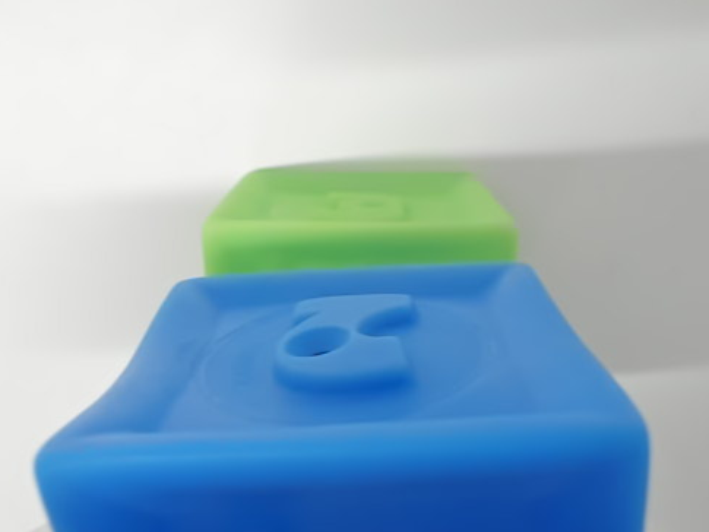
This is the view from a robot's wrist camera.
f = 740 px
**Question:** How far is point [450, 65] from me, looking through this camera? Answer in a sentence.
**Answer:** Point [450, 65] appears at a camera distance of 16.6 cm.

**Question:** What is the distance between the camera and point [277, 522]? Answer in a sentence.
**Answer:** Relative to the camera, point [277, 522] sits at a depth of 7.3 cm.

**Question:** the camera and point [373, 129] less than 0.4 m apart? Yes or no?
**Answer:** yes

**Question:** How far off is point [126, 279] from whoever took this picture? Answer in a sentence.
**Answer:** The camera is separated from point [126, 279] by 18.2 cm.

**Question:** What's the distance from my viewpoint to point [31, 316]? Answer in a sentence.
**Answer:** The estimated depth of point [31, 316] from the camera is 18.5 cm.

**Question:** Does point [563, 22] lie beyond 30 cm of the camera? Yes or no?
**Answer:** no

